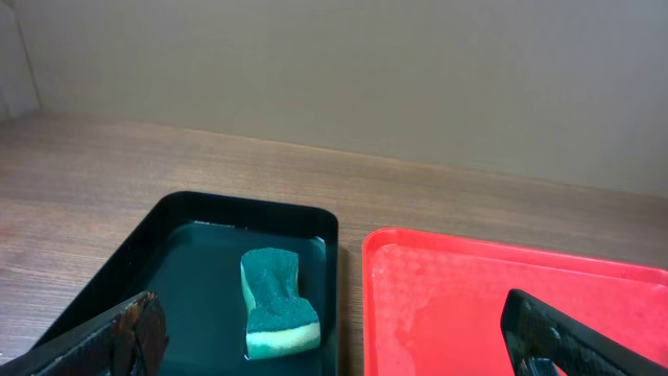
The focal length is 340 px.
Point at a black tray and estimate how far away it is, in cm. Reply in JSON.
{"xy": [177, 259], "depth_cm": 33.1}
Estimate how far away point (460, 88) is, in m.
0.563
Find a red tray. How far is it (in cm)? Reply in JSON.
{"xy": [439, 278], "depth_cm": 36.0}
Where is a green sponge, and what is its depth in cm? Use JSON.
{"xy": [284, 324], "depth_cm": 24.9}
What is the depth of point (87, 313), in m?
0.241
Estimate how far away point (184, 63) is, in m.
0.558
